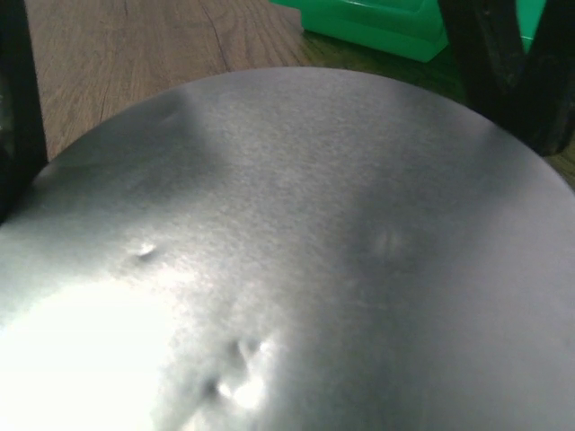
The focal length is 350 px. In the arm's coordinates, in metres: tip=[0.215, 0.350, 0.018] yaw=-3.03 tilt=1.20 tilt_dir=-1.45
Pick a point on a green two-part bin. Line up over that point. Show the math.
Green two-part bin: pixel (400, 27)
Where the gripper would land: (291, 341)
Error right in the picture ≈ 0.062 m
Error up in the picture ≈ 0.176 m
Picture right, in the arm's axes = (cos(yaw), sin(yaw)) = (cos(-3.03), sin(-3.03)) = (-0.994, -0.111)
Picture up, in the arm's axes = (-sin(yaw), cos(yaw)) = (0.111, -0.994)
Move = error right × picture right + error up × picture up = 0.062 × (-0.994, -0.111) + 0.176 × (0.111, -0.994) = (-0.042, -0.182) m
New position = tip + move = (0.215, 0.350) + (-0.042, -0.182) = (0.173, 0.168) m
Length of the move = √((-0.042)² + (-0.182)²) = 0.187 m
Lined up already (within 0.02 m)? 0.187 ≥ 0.02, so no
